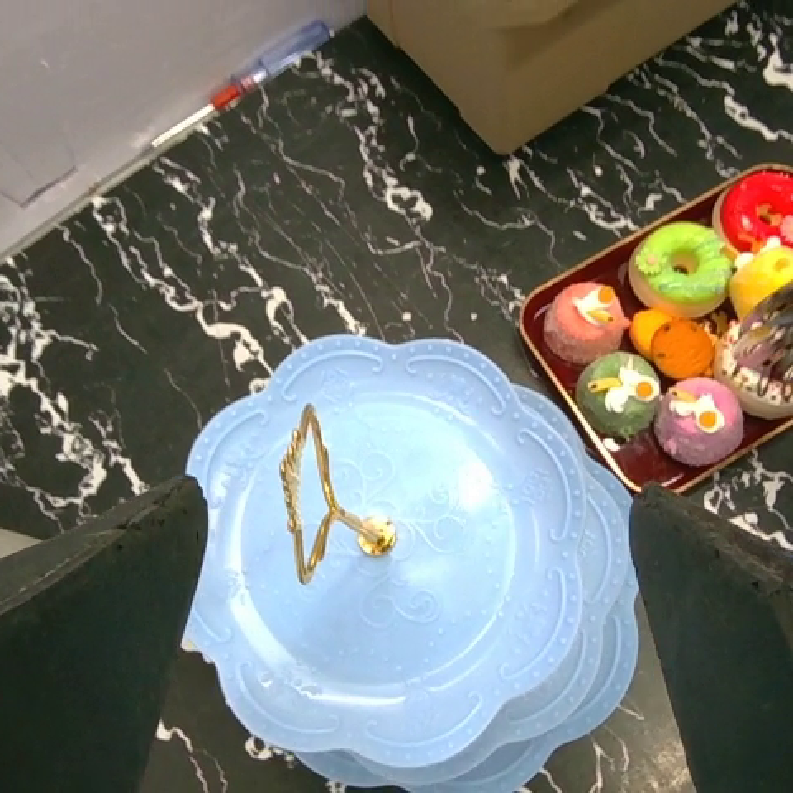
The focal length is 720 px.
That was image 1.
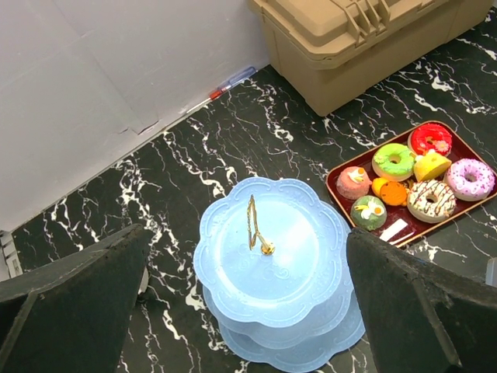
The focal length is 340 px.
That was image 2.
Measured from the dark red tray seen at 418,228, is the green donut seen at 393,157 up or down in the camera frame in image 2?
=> up
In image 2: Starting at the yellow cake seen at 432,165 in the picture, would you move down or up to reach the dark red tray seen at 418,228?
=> down
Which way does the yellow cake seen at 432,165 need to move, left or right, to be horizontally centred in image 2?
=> left
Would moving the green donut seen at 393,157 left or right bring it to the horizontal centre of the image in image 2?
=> left
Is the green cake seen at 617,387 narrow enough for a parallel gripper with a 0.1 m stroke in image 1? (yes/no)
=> yes
